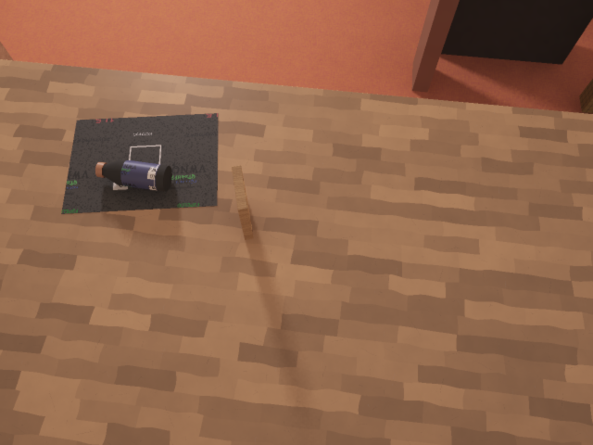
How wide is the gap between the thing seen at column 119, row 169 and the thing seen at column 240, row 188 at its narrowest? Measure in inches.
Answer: 6 inches
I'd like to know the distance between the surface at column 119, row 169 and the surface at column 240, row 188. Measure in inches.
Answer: 11 inches
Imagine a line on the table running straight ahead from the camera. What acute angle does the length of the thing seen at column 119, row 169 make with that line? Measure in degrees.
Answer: 81 deg
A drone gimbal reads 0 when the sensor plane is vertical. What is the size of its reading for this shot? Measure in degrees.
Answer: 64 deg
